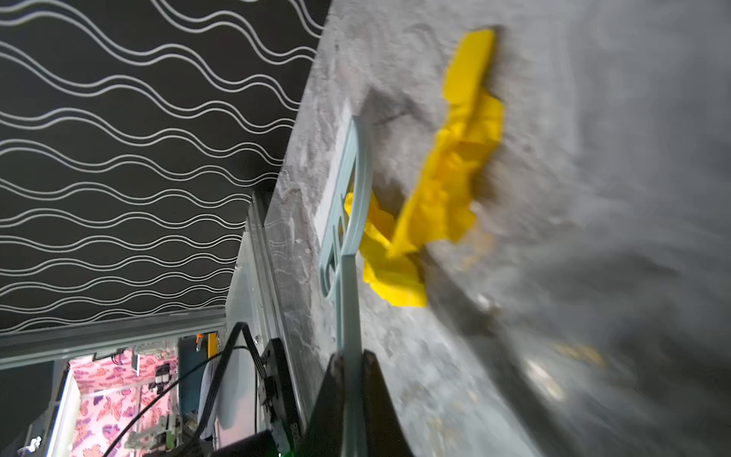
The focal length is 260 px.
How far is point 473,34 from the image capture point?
0.324ft

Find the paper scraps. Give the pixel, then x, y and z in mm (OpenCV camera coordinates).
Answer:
(455,178), at (39, -16, 97)

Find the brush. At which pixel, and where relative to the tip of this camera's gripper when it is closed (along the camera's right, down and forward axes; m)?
(350,309), offset (0.000, -0.020, 0.002)

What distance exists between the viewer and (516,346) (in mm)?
89

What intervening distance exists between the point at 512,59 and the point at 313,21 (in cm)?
25.1

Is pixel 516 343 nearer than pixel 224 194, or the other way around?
pixel 516 343

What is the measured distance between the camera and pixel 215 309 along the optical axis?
536mm

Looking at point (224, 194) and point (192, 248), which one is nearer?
point (224, 194)

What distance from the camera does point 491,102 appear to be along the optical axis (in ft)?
0.316

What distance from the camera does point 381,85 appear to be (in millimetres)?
154

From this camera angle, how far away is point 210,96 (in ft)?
0.924

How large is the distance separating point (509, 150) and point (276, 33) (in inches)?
10.74

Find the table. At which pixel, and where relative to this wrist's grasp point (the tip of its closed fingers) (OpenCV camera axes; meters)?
[593, 178], offset (0.071, -0.062, -0.020)

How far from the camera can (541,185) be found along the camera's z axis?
0.084m

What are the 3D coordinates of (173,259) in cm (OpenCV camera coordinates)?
(-28.9, 5.7, 41.5)

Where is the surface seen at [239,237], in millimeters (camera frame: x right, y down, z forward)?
(-193, 24, 441)

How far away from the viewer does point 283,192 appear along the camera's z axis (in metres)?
0.291

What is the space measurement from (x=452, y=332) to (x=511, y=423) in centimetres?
3.2

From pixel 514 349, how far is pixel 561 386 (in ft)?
0.047

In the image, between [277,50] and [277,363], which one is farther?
[277,50]
